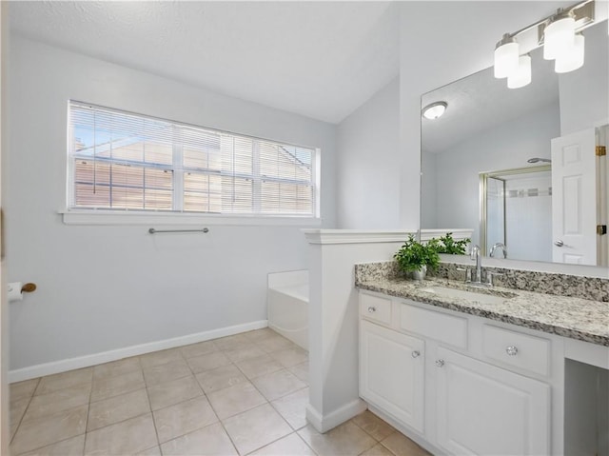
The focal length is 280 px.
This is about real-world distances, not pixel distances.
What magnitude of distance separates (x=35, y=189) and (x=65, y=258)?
548mm

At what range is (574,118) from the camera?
134 cm

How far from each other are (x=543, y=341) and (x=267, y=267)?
2535 millimetres

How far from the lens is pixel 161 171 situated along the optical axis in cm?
267

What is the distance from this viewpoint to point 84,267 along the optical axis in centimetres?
228

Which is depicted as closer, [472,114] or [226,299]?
[472,114]

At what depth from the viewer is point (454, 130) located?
1870mm

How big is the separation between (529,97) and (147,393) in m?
2.93

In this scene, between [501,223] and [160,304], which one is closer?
[501,223]

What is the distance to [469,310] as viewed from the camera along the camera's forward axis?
118 cm

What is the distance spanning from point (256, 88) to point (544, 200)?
2.56m

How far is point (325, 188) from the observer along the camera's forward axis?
12.1ft

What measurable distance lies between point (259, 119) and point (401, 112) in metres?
1.58

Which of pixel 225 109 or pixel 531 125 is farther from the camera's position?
pixel 225 109

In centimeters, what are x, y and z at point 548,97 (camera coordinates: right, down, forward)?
(122, -65, 142)

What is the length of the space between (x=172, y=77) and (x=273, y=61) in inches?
37.1

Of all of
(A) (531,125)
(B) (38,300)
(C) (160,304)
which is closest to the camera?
(A) (531,125)

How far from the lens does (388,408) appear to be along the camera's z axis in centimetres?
153

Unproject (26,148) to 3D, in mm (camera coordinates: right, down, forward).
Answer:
(-2040, -579, 2078)

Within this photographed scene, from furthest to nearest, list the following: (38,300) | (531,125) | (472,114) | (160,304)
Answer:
(160,304) > (38,300) > (472,114) > (531,125)

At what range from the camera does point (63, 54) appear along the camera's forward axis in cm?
219

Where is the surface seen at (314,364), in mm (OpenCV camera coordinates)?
(58, 791, 1647)

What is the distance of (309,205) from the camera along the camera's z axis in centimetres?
363
